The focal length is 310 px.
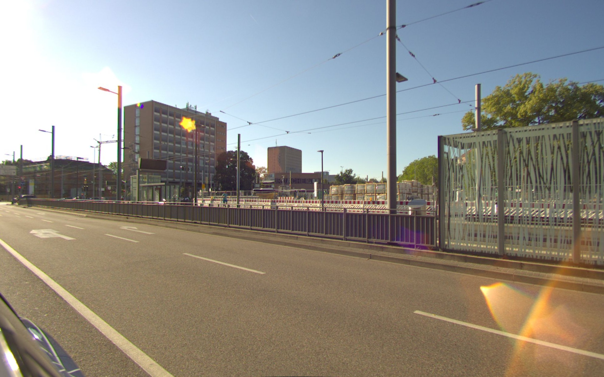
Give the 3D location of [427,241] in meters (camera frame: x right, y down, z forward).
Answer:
(3.15, 1.28, 7.56)

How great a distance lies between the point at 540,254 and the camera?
20.6 ft

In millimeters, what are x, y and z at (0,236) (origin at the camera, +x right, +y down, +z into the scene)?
(-10793, 1719, 11419)

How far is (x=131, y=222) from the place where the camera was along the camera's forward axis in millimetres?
17943

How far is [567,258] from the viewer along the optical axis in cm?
596

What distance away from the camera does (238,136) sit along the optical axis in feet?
97.1

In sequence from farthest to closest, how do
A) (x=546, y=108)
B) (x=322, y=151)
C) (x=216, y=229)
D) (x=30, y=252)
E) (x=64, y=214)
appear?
(x=546, y=108) → (x=64, y=214) → (x=322, y=151) → (x=216, y=229) → (x=30, y=252)

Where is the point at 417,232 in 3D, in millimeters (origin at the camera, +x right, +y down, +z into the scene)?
(2972, 1070, 7760)

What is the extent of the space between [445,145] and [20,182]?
64.3 metres

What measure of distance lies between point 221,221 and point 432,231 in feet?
28.0

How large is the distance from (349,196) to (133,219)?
53.9ft

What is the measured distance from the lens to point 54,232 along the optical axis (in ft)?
41.7

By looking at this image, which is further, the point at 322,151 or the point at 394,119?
the point at 322,151

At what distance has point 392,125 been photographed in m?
8.34

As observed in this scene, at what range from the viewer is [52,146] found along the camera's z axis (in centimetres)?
3494

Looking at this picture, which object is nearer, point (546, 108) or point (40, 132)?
point (40, 132)

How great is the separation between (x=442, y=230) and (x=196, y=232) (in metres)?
9.80

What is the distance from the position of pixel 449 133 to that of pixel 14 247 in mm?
11706

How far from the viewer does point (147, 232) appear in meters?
13.2

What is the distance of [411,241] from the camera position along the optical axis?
7836mm

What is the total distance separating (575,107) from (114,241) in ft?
194

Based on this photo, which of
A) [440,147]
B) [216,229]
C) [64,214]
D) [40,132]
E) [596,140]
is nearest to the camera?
[596,140]

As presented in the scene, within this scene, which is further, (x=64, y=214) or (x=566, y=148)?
(x=64, y=214)
